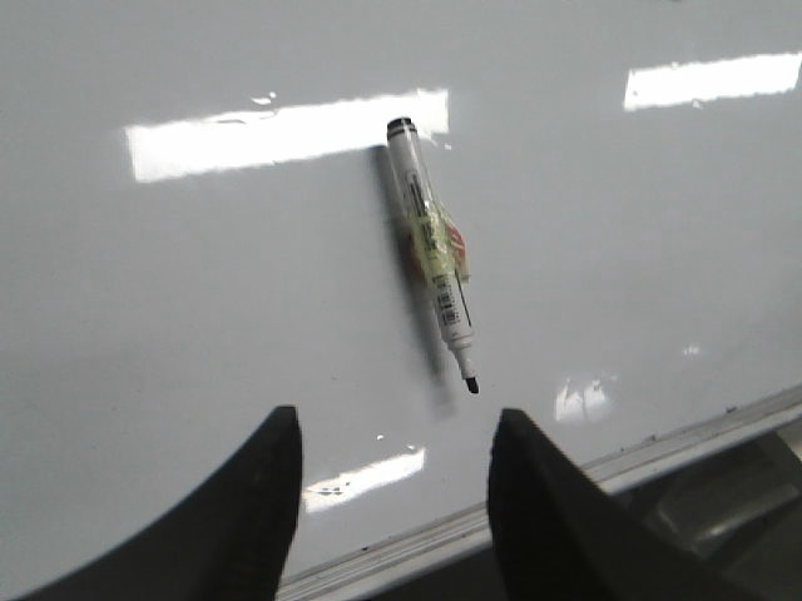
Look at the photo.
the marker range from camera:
29.2 cm.
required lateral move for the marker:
Right.
